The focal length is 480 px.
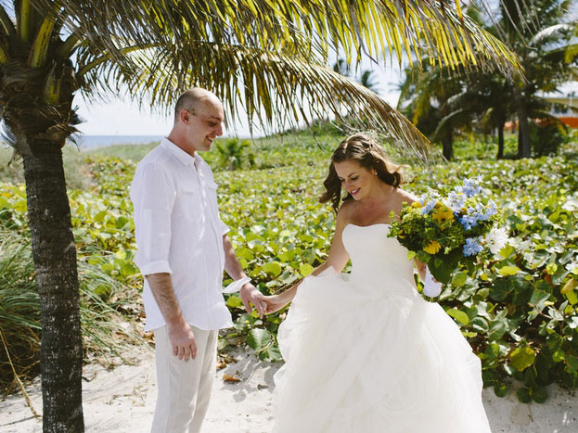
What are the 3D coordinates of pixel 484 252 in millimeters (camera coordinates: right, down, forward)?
(961, 178, 2335)

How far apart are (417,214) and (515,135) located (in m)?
36.0

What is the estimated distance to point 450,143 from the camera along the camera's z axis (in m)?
25.3

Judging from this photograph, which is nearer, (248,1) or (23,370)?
(248,1)

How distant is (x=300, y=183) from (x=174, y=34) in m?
8.25

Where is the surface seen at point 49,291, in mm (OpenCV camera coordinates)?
(-1252, 393, 2556)

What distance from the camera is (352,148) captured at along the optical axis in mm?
2552

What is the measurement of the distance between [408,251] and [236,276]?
3.28ft

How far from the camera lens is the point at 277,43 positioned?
266cm

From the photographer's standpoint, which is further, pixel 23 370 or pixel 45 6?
pixel 23 370

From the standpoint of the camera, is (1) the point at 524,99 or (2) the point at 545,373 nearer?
(2) the point at 545,373

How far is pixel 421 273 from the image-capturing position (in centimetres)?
257

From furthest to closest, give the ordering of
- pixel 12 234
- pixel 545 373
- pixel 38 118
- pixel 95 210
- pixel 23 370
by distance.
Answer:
pixel 95 210, pixel 12 234, pixel 23 370, pixel 545 373, pixel 38 118

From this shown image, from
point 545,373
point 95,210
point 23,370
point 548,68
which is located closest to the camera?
point 545,373

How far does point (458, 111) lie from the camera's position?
905 inches

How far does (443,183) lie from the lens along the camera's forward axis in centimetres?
884

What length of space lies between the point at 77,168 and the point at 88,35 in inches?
510

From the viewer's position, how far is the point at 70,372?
2.63 meters

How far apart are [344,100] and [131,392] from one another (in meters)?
2.62

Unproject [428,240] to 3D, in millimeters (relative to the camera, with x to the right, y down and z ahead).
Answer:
(618, 107, 2118)

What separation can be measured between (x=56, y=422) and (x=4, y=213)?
3.85 metres

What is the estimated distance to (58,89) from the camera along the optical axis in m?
2.50

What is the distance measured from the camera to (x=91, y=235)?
548cm
